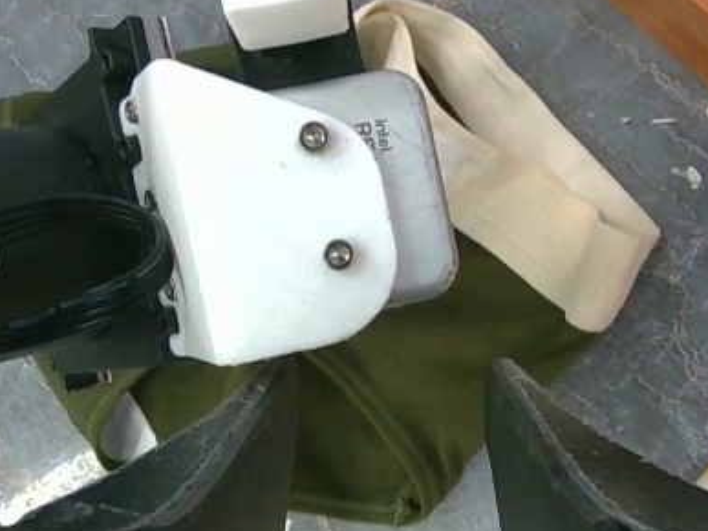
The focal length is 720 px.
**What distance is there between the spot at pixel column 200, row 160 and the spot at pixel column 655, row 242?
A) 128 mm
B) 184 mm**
B) 184 mm

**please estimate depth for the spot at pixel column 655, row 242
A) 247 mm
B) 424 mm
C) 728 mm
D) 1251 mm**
A) 247 mm

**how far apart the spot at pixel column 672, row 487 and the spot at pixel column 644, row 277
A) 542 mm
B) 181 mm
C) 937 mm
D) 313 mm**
B) 181 mm

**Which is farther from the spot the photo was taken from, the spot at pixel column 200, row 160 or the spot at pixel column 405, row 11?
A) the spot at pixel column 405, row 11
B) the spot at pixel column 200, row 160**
A) the spot at pixel column 405, row 11

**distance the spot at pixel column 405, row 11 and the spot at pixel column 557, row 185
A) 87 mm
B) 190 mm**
A) 87 mm

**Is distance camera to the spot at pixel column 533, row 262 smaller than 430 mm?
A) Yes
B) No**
A) Yes

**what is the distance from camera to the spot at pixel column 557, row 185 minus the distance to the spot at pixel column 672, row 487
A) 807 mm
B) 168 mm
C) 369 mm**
B) 168 mm

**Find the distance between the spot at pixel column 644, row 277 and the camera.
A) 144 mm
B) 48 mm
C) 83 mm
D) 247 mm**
D) 247 mm

